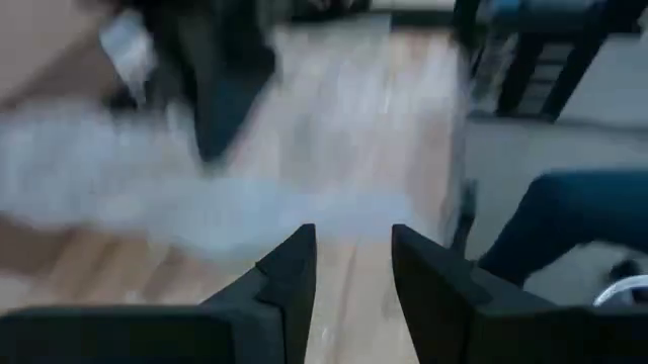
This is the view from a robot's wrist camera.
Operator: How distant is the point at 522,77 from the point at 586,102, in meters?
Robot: 0.995 m
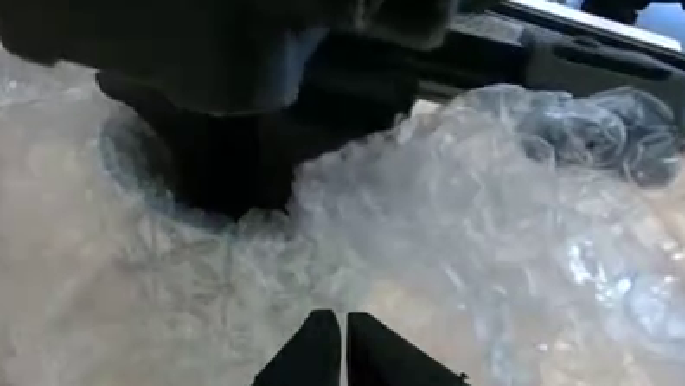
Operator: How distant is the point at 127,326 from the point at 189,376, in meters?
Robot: 0.035 m
